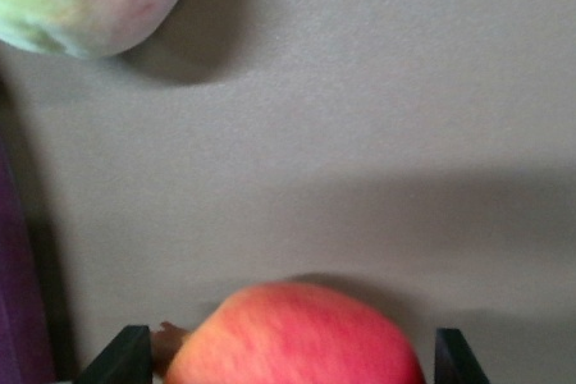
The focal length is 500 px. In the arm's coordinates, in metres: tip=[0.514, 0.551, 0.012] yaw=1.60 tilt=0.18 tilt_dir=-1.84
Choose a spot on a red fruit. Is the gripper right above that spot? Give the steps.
Red fruit: pixel (296, 382)
Spot straight below the gripper: (298, 341)
Error right in the image ≈ 0.010 m
Error up in the image ≈ 0.011 m (as if seen from straight overhead; perspective puts the point's pixel below the landing spot)
Image right, in the arm's axes = (cos(yaw), sin(yaw)) = (cos(1.60), sin(1.60)) = (-0.029, 1.000)
Image up, in the arm's axes = (-sin(yaw), cos(yaw)) = (-1.000, -0.029)
Move = error right × image right + error up × image up = 0.010 × (-0.029, 1.000) + 0.011 × (-1.000, -0.029) = (-0.011, 0.010) m
Target = tip + move = (0.514, 0.551) + (-0.011, 0.010) = (0.503, 0.561) m
Length of the move = √((-0.011)² + 0.010²) = 0.015 m
Lined up (within 0.02 m)? 0.015 < 0.02, so yes
